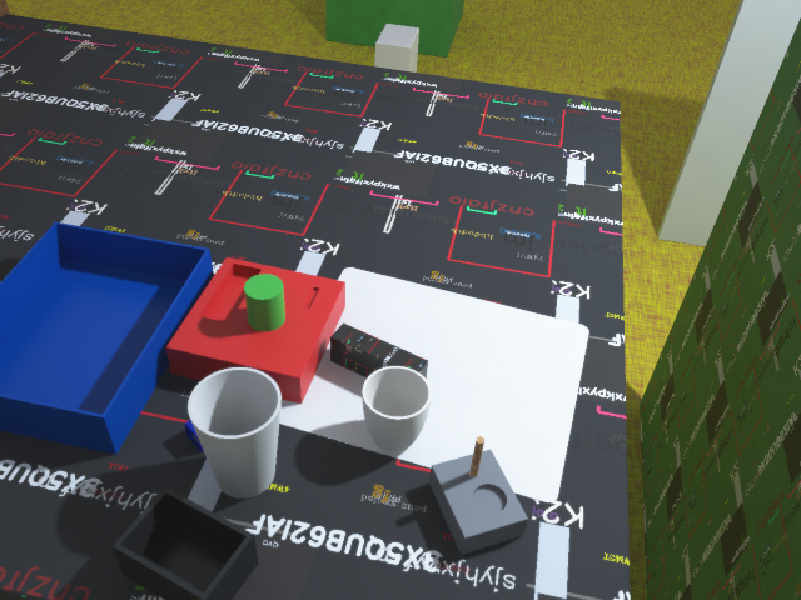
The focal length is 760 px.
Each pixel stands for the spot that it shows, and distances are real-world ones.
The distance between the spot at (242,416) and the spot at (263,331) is 4.8 inches.
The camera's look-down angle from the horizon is 43 deg.
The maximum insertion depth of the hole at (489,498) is 0.2 inches.
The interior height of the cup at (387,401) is 2.6 inches.
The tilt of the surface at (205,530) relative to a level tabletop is 89 deg.
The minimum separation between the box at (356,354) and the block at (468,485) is 3.9 inches.
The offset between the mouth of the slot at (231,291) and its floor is 0.6 inches.
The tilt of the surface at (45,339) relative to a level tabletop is 0 deg.
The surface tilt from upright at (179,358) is 0 deg.
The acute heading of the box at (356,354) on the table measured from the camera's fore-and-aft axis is 63 deg.
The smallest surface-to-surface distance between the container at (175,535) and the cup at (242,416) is 1.5 inches.
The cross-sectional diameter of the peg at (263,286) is 1.6 inches.
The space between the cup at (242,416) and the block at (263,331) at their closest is 2.5 inches.
